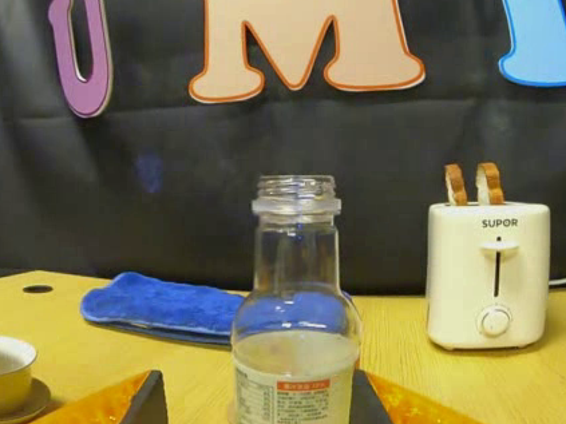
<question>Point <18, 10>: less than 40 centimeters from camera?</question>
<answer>No.</answer>
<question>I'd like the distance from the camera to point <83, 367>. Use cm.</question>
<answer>Around 35.6 centimeters.</answer>
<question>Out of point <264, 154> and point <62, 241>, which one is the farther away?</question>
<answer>Point <62, 241>.</answer>
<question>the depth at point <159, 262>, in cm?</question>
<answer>Around 73.0 centimeters.</answer>
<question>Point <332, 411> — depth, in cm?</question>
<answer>Around 16.0 centimeters.</answer>
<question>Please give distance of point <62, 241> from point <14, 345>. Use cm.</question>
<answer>Around 57.6 centimeters.</answer>
